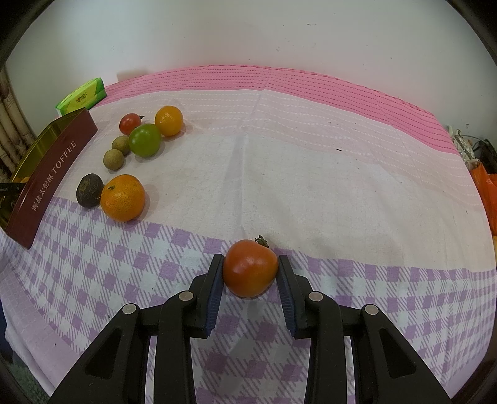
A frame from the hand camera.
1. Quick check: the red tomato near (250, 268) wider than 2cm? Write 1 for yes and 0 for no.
1
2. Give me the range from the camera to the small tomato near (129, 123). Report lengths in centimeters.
About 19.3cm.
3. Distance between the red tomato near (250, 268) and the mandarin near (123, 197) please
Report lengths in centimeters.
I get 10.8cm.
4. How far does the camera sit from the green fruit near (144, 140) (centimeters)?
The camera is 16.4cm from the green fruit near (144, 140).
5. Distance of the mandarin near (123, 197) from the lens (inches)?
Roughly 4.9in from the viewpoint.
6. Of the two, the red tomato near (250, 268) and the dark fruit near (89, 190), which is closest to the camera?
I'd say the red tomato.
